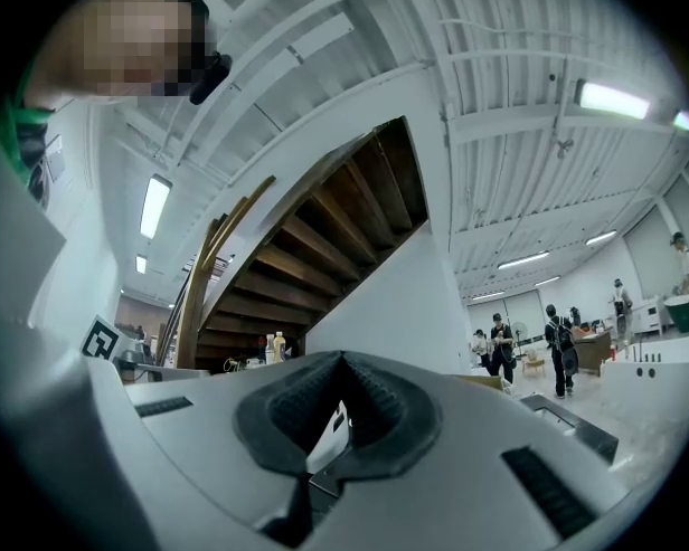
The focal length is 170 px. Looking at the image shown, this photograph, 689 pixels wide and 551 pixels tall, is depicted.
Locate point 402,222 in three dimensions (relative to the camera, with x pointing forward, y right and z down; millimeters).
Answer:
(1723, 622, -567)

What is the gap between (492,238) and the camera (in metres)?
2.073

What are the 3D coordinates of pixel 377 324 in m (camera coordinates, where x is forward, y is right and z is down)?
(1.766, 0.354, 0.532)

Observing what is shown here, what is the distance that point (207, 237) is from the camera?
136.3 centimetres

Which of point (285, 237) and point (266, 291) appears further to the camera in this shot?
point (266, 291)

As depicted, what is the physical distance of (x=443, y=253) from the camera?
76.41 inches

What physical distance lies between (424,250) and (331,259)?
1082mm

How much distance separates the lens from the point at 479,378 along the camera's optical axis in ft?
3.088

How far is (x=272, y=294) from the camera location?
1.406 m

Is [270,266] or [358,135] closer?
[358,135]

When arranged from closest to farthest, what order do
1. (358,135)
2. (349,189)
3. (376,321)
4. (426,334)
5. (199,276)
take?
(358,135) → (349,189) → (199,276) → (426,334) → (376,321)

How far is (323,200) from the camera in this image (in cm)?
106.1

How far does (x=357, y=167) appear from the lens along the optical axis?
43.16 inches

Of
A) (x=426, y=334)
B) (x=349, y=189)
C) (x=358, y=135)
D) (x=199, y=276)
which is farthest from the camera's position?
(x=426, y=334)

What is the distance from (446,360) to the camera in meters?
1.365

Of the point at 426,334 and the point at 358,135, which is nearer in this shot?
the point at 358,135

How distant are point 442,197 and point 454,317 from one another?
3.885ft

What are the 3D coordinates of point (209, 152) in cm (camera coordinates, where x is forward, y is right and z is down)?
(81.7, -93.2, -84.0)

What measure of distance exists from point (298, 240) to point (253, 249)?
31.1cm

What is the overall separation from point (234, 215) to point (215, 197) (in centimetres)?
62.1

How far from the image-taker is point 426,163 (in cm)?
103.2

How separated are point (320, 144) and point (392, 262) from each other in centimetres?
140.1

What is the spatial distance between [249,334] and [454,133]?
2.603 meters
